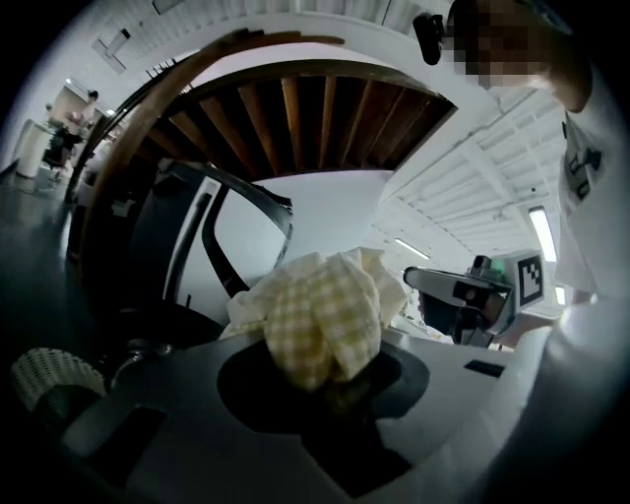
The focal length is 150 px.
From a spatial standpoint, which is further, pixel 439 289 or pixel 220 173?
pixel 220 173

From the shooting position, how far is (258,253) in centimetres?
54.9

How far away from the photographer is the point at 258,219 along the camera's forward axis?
20.76 inches

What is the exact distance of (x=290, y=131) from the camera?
3.382 ft

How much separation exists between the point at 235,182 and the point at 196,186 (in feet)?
0.49

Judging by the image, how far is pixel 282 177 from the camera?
5.875ft

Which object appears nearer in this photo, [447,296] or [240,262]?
[447,296]

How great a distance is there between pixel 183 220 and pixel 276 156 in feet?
4.56

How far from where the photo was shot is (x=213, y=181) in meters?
0.45

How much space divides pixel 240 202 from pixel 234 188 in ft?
0.19

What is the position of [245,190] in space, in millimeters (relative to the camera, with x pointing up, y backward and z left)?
(224, -502, 270)

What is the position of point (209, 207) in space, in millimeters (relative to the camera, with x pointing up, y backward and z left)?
(153, -450, 387)

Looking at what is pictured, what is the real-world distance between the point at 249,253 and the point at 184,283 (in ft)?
0.89

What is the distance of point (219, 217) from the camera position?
1.526 ft

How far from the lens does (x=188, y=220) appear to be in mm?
429

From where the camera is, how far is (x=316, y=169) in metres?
1.87
